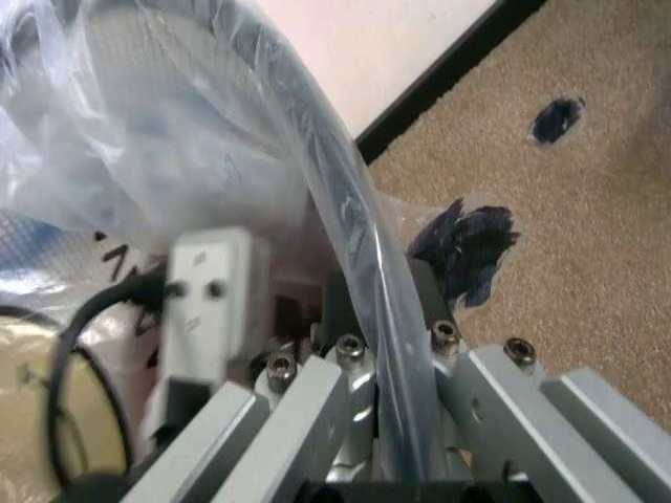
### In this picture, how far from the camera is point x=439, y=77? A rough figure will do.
approx. 20 in

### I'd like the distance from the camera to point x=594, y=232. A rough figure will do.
approx. 15 in

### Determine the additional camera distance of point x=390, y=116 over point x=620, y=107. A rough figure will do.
approx. 5 in

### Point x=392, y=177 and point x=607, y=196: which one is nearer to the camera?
point x=607, y=196

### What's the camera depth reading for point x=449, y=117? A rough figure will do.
approx. 20 in

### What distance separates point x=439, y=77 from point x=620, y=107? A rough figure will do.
approx. 9 in

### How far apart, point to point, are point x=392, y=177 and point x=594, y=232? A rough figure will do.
approx. 10 in

